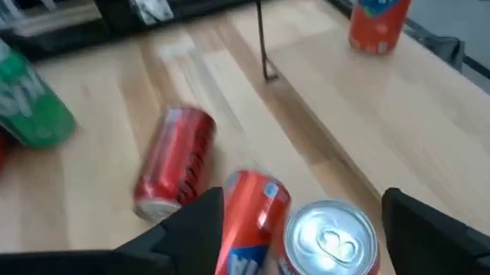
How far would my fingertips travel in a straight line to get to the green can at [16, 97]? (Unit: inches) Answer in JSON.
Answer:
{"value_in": 14.0}
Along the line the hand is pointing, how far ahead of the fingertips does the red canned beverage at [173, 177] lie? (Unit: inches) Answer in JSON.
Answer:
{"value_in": 6.1}
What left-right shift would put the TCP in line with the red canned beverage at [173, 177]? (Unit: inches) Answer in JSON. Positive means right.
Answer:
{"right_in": -4.2}
